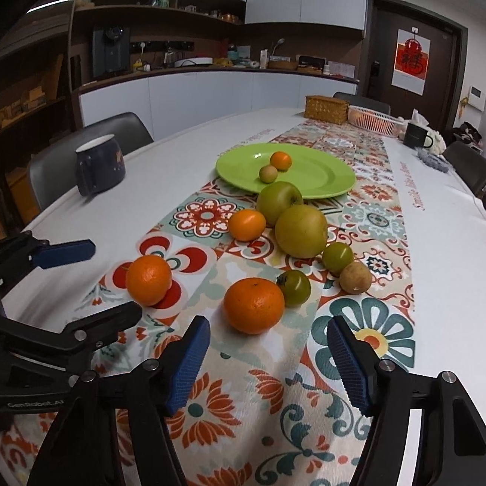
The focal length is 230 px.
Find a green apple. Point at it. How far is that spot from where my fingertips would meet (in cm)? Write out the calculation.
Where the fingertips would meet: pixel (270, 321), depth ~ 12.9 cm
Green apple: pixel (280, 194), depth ~ 22.8 cm
Ahead = object depth - fingertip depth = 22.8 - 12.9 = 9.9 cm
Right of the fingertips ~ 1.1 cm
Down from the fingertips ~ -10.0 cm
Distance = sqrt(ahead**2 + right**2 + down**2) = sqrt(9.9**2 + 1.1**2 + (-10.0)**2) = 14.1 cm
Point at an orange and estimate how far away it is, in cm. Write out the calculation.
Position in the image: (253, 303)
Opposite edges: (226, 316), (282, 293)
Apparent span = sqrt((282 - 226)**2 + (316 - 293)**2) = 61 px
Actual span ~ 4.1 cm
Depth = focal length * actual span / apparent span = 230 * 4.1 / 61 = 15.5 cm
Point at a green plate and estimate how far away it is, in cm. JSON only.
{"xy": [320, 176], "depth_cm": 35.9}
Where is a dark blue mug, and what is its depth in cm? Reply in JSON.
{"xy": [100, 159], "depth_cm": 27.7}
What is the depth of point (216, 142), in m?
0.489
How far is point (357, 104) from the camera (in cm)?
107.1
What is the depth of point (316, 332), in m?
0.168
